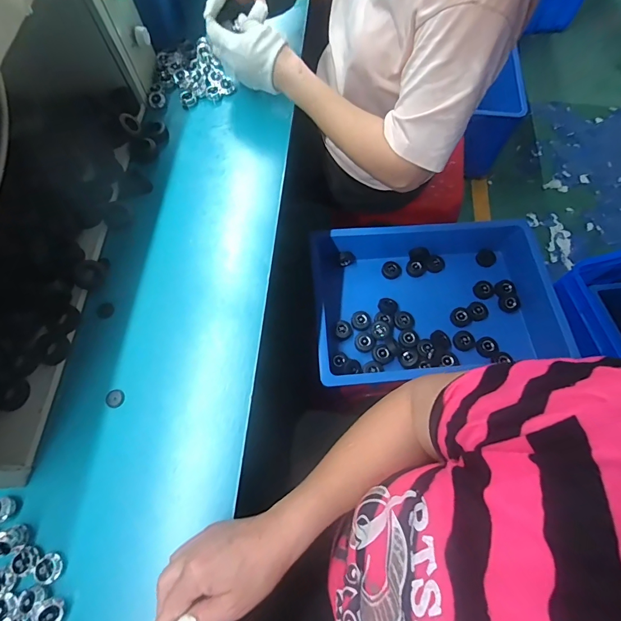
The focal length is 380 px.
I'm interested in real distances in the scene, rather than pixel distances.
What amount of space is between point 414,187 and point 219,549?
0.513 m

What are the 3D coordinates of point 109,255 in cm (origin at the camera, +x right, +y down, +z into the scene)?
(-28.0, -7.6, 52.5)

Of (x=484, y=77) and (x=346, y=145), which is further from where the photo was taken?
(x=346, y=145)

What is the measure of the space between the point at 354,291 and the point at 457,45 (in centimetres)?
46.0

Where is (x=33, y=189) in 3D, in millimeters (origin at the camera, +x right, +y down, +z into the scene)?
(-391, -171, 534)

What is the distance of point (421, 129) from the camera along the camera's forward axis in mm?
488

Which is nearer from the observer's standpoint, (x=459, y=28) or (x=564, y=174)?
(x=459, y=28)

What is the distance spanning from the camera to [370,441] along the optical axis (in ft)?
1.247

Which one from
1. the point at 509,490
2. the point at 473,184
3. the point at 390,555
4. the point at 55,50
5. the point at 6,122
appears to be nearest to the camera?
the point at 509,490

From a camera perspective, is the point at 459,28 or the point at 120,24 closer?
the point at 459,28

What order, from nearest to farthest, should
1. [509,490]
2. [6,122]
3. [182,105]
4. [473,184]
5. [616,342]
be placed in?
1. [509,490]
2. [6,122]
3. [182,105]
4. [616,342]
5. [473,184]

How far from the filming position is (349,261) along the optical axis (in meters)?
0.828

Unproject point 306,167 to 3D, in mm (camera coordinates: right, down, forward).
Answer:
(-7, -259, 684)

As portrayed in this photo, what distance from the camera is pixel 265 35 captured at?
0.553m

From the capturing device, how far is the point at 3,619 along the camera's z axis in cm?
37.3

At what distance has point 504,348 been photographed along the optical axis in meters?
0.765

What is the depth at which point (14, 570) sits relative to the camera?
0.386m

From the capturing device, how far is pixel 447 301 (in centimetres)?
79.8

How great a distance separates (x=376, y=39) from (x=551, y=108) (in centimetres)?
212.1

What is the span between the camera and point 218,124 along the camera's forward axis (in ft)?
2.085

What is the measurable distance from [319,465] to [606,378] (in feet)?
0.860

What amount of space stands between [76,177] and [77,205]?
0.058m

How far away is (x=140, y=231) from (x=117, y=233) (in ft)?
0.104
